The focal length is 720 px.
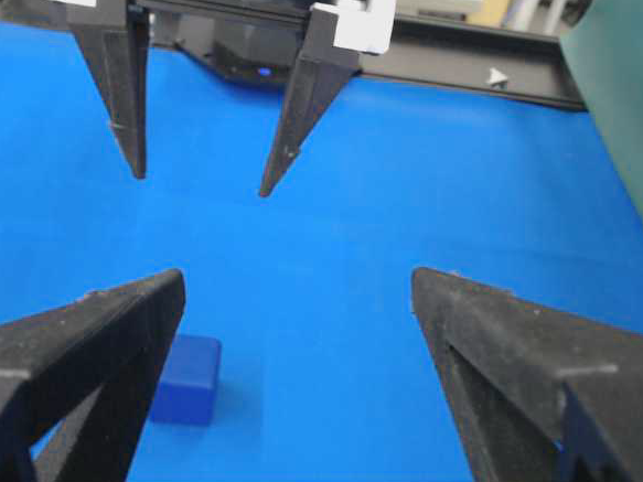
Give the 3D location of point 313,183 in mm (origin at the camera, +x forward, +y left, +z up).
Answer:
(630, 7, 50)

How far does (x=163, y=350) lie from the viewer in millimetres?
142

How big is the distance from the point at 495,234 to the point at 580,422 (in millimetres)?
551

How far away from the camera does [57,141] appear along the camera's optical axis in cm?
61.1

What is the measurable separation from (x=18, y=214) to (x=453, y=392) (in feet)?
1.573

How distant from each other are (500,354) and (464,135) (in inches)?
24.93

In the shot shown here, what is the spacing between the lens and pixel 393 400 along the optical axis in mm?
476

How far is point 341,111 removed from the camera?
28.13 inches

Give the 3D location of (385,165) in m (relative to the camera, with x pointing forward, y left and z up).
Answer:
(0.664, -0.059, 0.069)

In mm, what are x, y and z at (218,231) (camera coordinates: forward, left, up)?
(566, 81, 8)

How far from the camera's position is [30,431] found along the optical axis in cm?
8.6

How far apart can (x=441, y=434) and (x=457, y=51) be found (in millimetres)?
525

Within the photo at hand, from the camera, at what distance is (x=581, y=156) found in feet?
2.387

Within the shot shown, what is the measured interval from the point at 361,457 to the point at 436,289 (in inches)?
12.68

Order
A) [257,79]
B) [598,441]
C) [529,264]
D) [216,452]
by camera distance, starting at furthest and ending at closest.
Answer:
[257,79] > [529,264] > [216,452] > [598,441]

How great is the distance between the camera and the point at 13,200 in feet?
1.798

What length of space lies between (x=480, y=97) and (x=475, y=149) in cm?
9.6

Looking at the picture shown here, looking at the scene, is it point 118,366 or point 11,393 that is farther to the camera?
point 118,366

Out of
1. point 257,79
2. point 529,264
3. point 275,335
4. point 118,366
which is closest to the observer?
point 118,366

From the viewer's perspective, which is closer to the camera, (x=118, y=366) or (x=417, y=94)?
(x=118, y=366)

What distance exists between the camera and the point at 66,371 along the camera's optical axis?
9.6cm

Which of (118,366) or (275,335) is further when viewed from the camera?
(275,335)

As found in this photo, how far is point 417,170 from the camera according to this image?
2.184 feet
